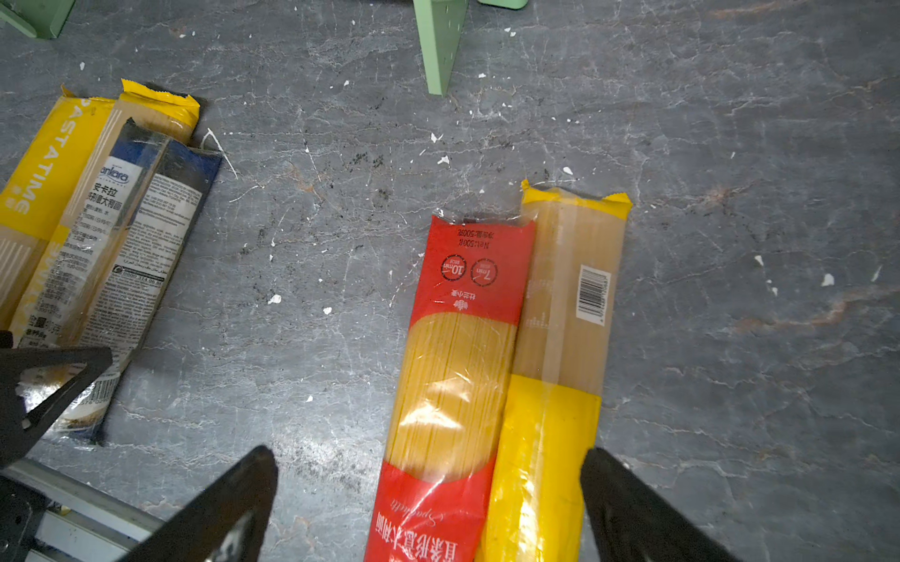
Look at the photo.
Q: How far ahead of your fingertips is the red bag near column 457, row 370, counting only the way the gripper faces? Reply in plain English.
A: 11.6 centimetres.
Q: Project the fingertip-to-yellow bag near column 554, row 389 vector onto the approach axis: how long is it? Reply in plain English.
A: 9.7 centimetres more.
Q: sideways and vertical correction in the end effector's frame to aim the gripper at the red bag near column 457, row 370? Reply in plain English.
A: You'd move 1.6 centimetres right and 6.9 centimetres down.
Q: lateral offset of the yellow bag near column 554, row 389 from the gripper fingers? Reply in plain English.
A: 8.0 centimetres right, roughly.
